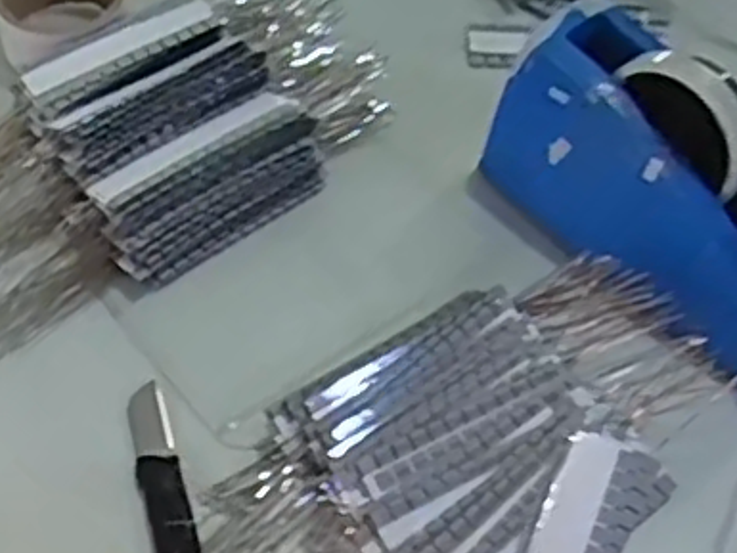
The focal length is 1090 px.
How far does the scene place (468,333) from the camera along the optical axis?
1.898 ft

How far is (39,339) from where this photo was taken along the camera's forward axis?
0.579 metres

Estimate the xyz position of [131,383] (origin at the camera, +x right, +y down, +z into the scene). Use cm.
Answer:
(-12.7, 5.7, 57.1)

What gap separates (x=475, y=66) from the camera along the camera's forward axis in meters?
0.753

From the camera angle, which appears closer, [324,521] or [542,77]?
[324,521]

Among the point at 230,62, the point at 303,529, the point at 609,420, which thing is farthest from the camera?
the point at 230,62

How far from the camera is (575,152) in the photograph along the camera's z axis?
2.030 feet

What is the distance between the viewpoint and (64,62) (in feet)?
2.105

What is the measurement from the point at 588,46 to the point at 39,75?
1.023ft

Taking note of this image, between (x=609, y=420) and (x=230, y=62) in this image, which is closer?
(x=609, y=420)

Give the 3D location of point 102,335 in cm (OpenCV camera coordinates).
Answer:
(-14.7, 3.2, 58.7)

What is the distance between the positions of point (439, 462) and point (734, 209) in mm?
204

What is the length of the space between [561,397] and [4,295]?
12.08 inches

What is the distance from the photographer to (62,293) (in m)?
0.597

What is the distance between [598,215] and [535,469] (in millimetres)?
149

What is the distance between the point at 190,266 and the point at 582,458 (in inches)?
9.41

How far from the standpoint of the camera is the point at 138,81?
2.121 ft

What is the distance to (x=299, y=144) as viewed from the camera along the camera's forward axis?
0.652 meters

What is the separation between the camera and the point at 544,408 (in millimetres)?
571

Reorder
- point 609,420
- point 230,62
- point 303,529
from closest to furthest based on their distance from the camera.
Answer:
point 303,529, point 609,420, point 230,62

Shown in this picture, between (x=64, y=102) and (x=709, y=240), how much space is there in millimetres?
366

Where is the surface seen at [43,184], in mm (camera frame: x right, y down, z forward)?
(-191, -55, 623)

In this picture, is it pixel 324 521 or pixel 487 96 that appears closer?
pixel 324 521
